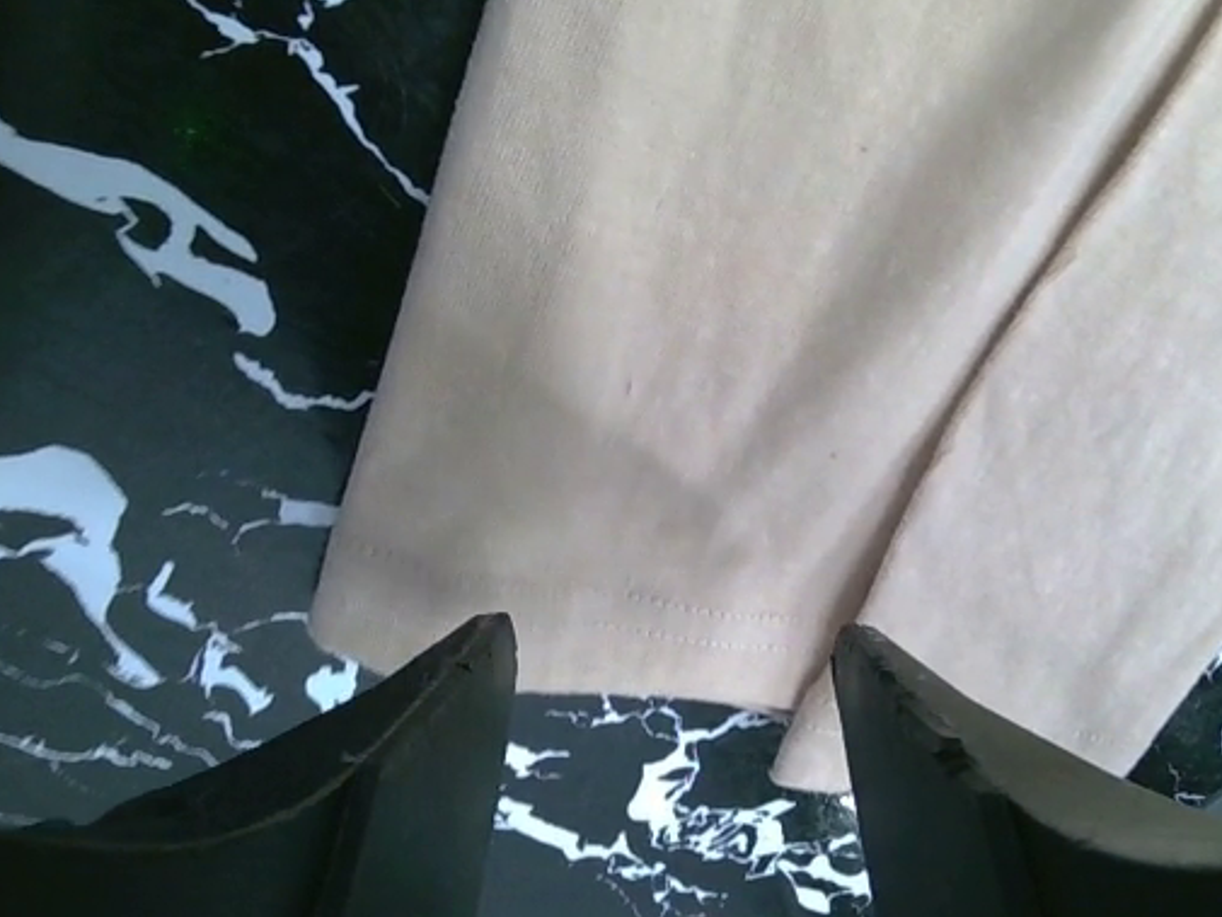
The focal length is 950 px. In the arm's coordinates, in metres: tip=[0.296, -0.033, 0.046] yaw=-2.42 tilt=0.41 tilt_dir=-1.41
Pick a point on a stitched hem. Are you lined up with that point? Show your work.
Stitched hem: pixel (686, 601)
Where the gripper would land: (636, 536)
Gap right in the image ≈ 0.009 m
Gap up in the image ≈ -0.016 m
Image right, in the arm's axes = (cos(yaw), sin(yaw)) = (cos(-2.42), sin(-2.42)) = (-0.751, -0.661)
Image up, in the arm's axes = (-sin(yaw), cos(yaw)) = (0.661, -0.751)
Move = gap right × image right + gap up × image up = 0.009 × (-0.751, -0.661) + (-0.016) × (0.661, -0.751) = (-0.017, 0.006) m
New position = tip + move = (0.296, -0.033) + (-0.017, 0.006) = (0.279, -0.027) m
Distance to move = √((-0.017)² + 0.006²) = 0.018 m
Lined up (within 0.02 m)? 0.018 < 0.02, so yes
